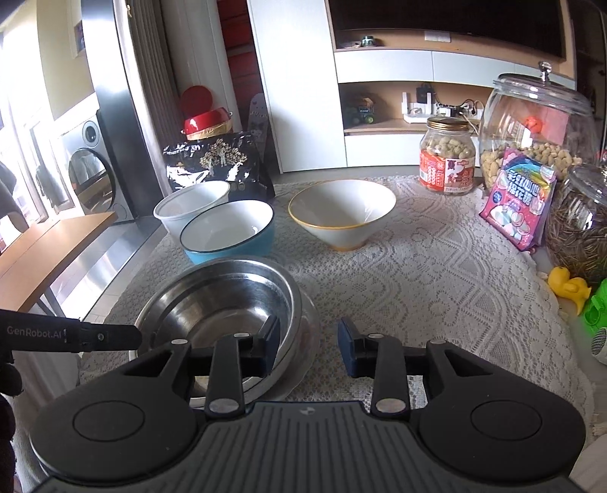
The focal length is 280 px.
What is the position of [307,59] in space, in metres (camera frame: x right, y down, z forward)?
(-0.002, -1.142, 1.368)

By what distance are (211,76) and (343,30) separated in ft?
2.824

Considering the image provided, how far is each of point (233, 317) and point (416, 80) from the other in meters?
1.688

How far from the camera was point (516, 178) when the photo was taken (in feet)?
1.163

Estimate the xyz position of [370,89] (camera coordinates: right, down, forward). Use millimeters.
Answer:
(428, -1141, 1678)

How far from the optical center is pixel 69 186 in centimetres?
164.9

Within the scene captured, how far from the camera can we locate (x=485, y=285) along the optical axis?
313 mm

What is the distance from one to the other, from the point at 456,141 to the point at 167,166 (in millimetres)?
612

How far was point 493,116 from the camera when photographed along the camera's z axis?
40.4 cm

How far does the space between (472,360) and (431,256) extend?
330 millimetres

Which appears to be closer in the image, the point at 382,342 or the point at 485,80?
the point at 382,342

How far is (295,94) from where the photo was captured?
4.973 ft

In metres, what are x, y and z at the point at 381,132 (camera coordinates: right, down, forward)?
(0.454, -0.762, 1.601)

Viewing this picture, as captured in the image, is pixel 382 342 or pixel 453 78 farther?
pixel 453 78

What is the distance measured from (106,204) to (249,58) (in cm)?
143.2

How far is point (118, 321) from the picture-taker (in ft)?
1.152

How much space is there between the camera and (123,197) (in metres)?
1.592

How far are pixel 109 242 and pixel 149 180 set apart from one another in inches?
19.84

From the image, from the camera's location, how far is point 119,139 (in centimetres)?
134.3

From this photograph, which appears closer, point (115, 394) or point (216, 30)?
point (115, 394)

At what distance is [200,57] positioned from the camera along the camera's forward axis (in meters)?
1.306

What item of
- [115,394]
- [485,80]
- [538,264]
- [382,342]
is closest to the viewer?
[115,394]

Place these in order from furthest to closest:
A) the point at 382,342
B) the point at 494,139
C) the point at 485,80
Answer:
the point at 485,80 > the point at 494,139 > the point at 382,342
